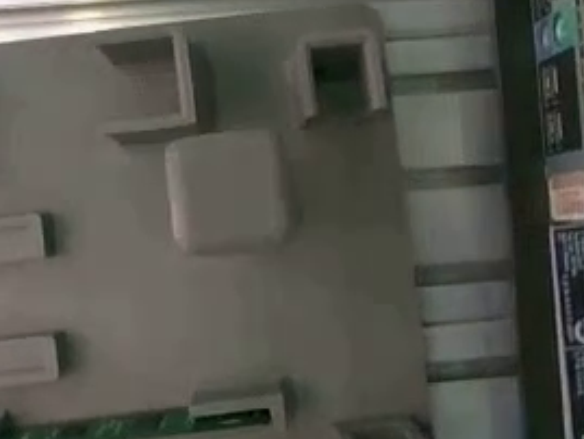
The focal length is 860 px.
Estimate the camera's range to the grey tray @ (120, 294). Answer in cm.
34.2 cm
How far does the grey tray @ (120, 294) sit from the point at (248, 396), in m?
0.065 m
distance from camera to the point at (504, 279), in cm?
35.8 cm
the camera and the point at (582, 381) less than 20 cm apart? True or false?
False
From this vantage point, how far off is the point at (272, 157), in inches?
8.2 in
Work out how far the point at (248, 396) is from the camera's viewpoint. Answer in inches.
12.9 in
